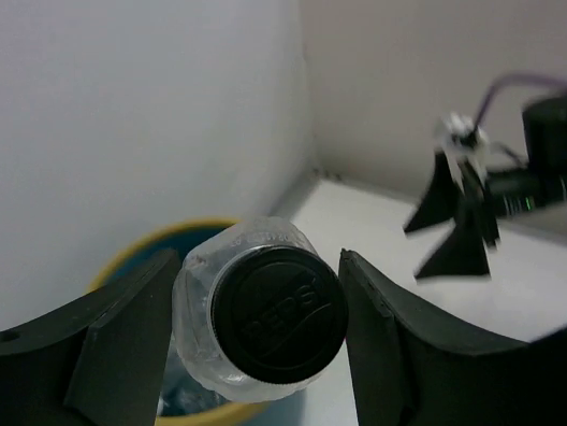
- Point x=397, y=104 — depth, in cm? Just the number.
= 84.5
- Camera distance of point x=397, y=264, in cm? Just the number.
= 76.8
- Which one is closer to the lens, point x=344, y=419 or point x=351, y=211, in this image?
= point x=344, y=419
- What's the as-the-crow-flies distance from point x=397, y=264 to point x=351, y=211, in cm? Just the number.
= 15.9
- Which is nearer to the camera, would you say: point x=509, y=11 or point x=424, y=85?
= point x=509, y=11
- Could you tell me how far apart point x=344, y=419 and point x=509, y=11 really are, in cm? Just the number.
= 65.4
